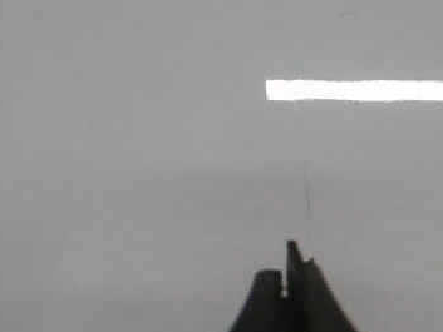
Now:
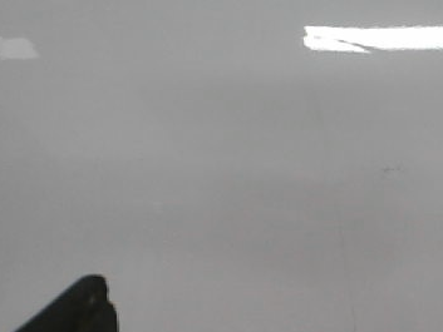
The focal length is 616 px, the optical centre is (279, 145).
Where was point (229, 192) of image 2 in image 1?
[167, 42]
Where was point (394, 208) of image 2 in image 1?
[347, 57]
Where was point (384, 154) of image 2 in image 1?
out of view
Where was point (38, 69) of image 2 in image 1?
out of view
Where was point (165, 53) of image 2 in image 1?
out of view
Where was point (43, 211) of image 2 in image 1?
out of view
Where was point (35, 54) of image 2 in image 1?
out of view
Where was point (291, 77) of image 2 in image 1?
out of view
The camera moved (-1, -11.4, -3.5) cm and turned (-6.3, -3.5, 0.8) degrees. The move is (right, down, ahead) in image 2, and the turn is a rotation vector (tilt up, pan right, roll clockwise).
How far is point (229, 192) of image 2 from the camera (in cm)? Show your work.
Same point in image 1: (167, 42)
Lens distortion: small
Without the rotation = (167, 42) rotated by (6.3, 3.5, -0.8) degrees = (201, -27)
Disparity in y = -27 - 192 = -219 px
Pixels from centre = -27 - 145 = -172 px
Depth = (focal length × move down - pixels from centre × move ahead) / disparity = (616 × (-11.4) - (-172) × (-3.5)) / (-219) = (-7022.4 - 602) / (-219) = -7624.4 / (-219) = 34.8 cm
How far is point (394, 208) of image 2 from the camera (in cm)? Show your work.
Same point in image 1: (347, 57)
Lens distortion: small
Without the rotation = (347, 57) rotated by (6.3, 3.5, -0.8) degrees = (386, -16)
Disparity in y = -16 - 208 = -224 px
Pixels from centre = -16 - 145 = -161 px
Depth = (focal length × move down - pixels from centre × move ahead) / disparity = (616 × (-11.4) - (-161) × (-3.5)) / (-224) = (-7022.4 - 563.5) / (-224) = -7585.9 / (-224) = 33.9 cm
